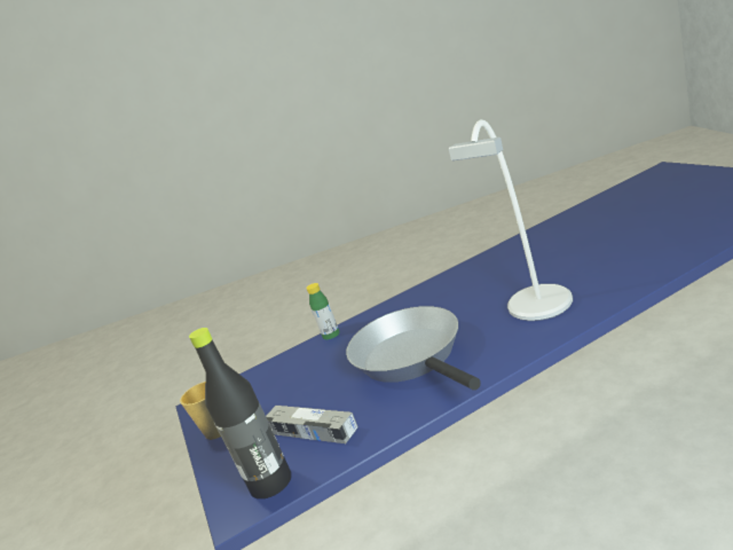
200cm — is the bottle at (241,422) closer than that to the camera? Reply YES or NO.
YES
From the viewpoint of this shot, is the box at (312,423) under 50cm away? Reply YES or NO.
NO
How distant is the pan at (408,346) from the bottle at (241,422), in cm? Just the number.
45
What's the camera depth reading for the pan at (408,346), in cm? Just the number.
128
